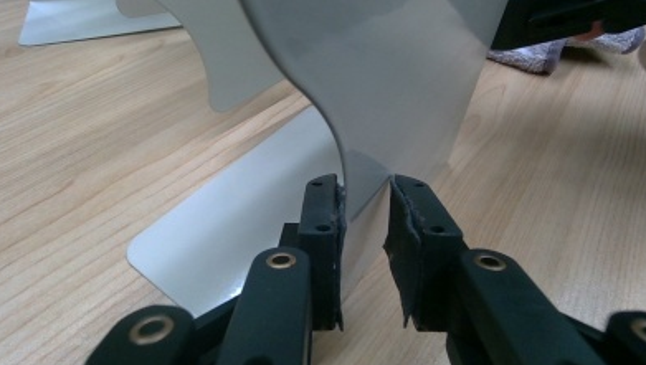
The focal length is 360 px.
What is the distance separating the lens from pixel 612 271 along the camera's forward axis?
0.147 meters

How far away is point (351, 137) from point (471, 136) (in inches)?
6.18

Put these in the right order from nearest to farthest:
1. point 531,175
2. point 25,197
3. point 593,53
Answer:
point 25,197, point 531,175, point 593,53

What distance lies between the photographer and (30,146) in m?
0.188

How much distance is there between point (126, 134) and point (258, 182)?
83 mm

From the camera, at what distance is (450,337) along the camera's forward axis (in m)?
0.074

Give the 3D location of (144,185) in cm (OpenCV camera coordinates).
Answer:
(-8.5, 0.2, 17.2)

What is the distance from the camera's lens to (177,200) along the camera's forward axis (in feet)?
0.547

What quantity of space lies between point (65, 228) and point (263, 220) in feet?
0.274

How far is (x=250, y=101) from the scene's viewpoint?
223mm

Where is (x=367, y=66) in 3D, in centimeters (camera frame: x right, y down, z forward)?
(0.9, -2.2, 7.0)

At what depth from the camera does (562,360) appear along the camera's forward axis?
0.047m

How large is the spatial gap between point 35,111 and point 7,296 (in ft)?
0.406

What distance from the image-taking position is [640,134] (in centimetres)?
21.6

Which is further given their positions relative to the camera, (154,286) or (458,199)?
(458,199)

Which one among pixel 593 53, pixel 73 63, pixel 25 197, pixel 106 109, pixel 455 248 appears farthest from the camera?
pixel 593 53

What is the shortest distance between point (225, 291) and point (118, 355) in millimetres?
77

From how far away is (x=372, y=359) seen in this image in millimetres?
121

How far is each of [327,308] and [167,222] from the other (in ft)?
0.352

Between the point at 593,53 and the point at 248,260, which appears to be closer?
the point at 248,260

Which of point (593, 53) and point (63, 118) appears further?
point (593, 53)

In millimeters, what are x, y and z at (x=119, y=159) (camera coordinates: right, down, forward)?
(-104, -12, 184)

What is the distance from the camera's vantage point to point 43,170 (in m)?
0.176
